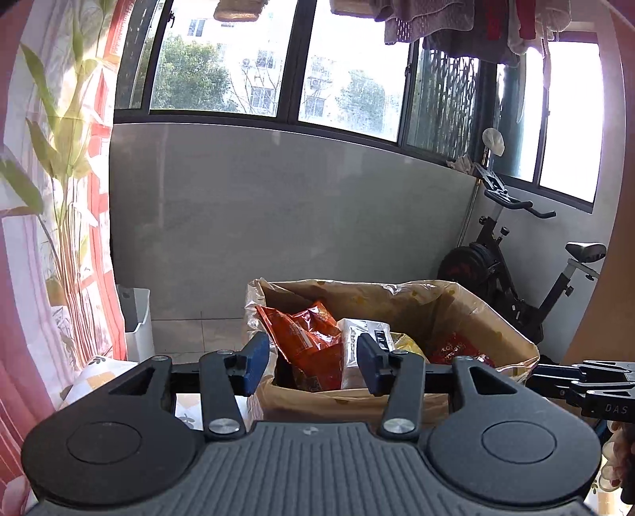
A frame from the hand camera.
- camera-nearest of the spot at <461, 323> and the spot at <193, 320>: the spot at <461, 323>
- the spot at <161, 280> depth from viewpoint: 1.33 metres
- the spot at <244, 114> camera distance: 1.31 metres
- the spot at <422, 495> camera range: 0.04 metres
